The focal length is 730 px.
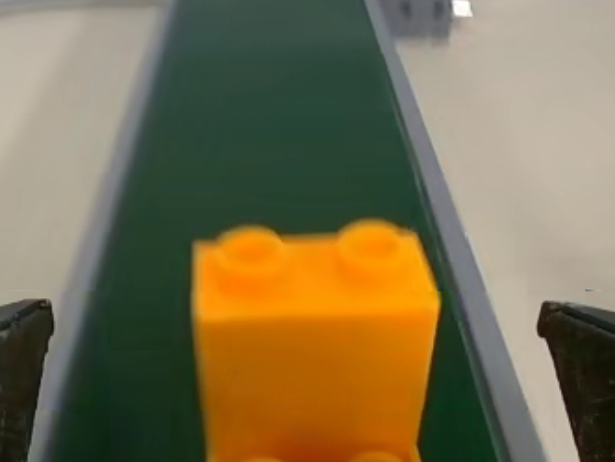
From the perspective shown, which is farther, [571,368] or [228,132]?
[228,132]

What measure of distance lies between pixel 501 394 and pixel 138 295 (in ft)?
0.25

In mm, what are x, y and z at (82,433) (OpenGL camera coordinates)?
(-39, -35, -121)

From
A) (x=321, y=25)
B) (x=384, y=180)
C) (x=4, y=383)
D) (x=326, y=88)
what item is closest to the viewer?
(x=4, y=383)

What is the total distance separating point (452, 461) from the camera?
0.12 m

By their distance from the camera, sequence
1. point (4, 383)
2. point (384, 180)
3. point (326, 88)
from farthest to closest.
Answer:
point (326, 88) → point (384, 180) → point (4, 383)

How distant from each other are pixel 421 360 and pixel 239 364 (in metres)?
0.02

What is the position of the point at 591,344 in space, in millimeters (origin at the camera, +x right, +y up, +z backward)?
(36, -14, -95)

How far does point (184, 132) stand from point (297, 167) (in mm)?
38

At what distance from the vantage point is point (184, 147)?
0.21 metres

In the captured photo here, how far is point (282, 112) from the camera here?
0.23m

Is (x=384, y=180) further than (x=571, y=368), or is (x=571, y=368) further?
(x=384, y=180)

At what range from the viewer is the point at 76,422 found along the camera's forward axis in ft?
0.40

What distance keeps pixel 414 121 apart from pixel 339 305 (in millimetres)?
147

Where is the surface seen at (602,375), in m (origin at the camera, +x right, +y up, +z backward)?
(0.036, -0.018, -0.093)

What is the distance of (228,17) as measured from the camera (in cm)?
29.6

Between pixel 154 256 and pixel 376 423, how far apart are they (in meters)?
0.09

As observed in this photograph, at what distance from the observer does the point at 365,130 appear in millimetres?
217

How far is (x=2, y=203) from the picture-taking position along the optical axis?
32.2cm

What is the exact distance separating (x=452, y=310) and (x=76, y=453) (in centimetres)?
8.0

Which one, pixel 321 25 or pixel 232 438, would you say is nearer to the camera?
pixel 232 438

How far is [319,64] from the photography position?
10.18 inches

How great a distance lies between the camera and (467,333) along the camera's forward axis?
0.487ft
